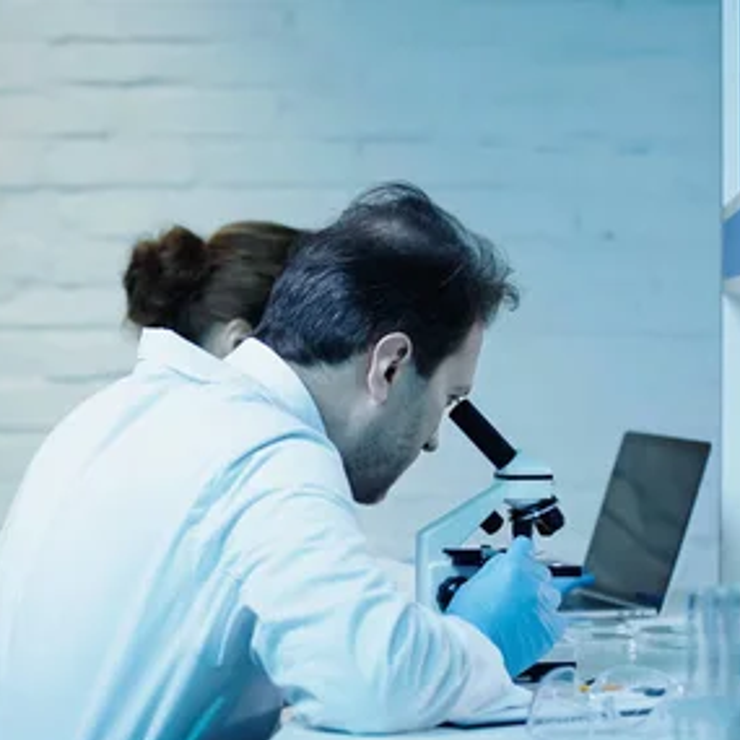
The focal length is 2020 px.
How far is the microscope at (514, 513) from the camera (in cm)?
275.8
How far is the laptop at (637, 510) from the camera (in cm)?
315.2
